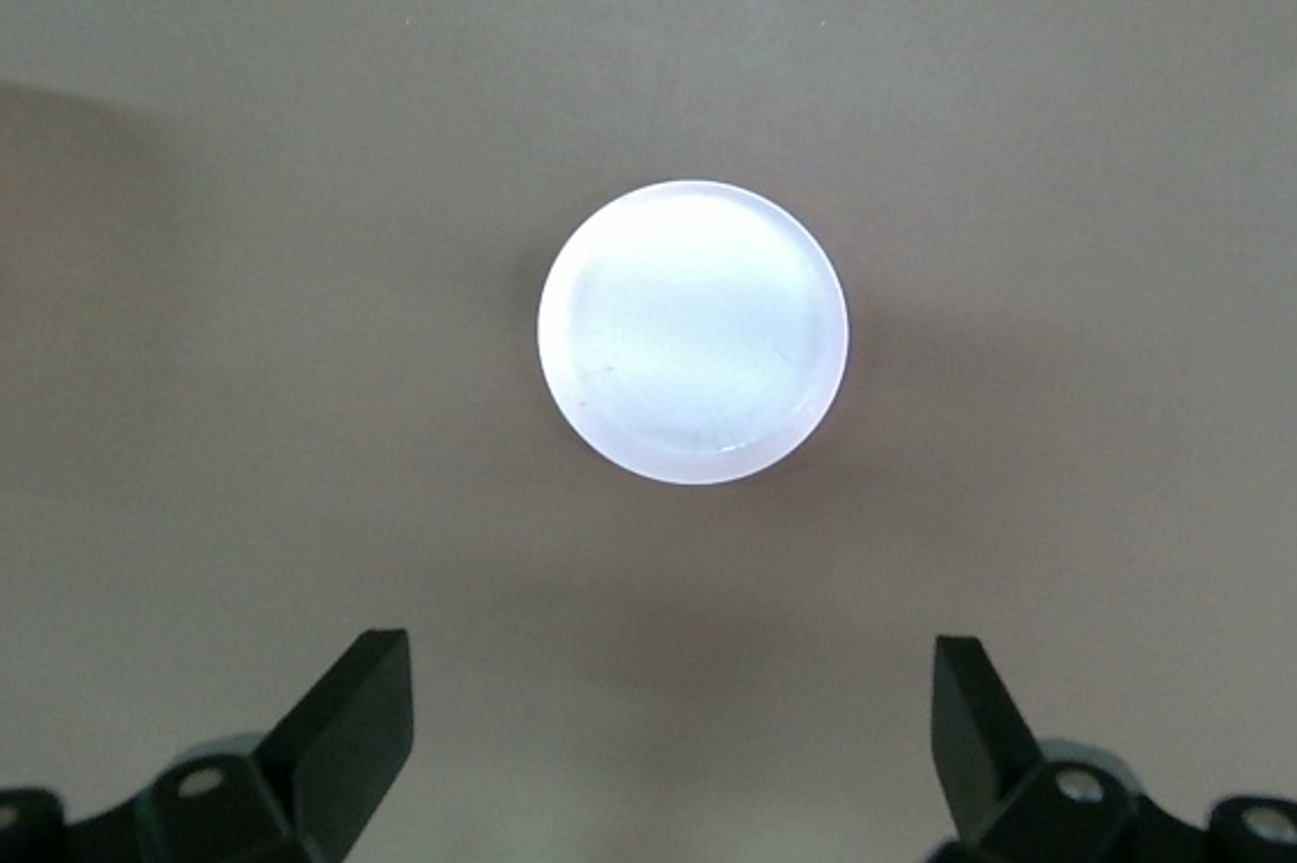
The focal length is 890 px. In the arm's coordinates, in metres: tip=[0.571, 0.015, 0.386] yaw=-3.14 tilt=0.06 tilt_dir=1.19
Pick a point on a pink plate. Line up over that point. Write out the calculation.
Pink plate: at (692, 333)
Spot straight below the gripper: (730, 323)
Offset right in the picture ≈ -0.023 m
Offset up in the picture ≈ -0.007 m
Picture right, in the arm's axes = (cos(yaw), sin(yaw)) = (cos(-3.14), sin(-3.14)) = (-1.000, -0.002)
Picture up, in the arm's axes = (-sin(yaw), cos(yaw)) = (0.002, -1.000)
Move = offset right * picture right + offset up * picture up = -0.023 * (-1.000, -0.002) + (-0.007) * (0.002, -1.000) = (0.023, 0.007) m
Target = tip + move = (0.571, 0.015) + (0.023, 0.007) = (0.594, 0.022) m
Length of the move = sqrt(0.023^2 + 0.007^2) = 0.024 m
Lined up before the move (within 0.02 m)? 0.024 >= 0.02, so no
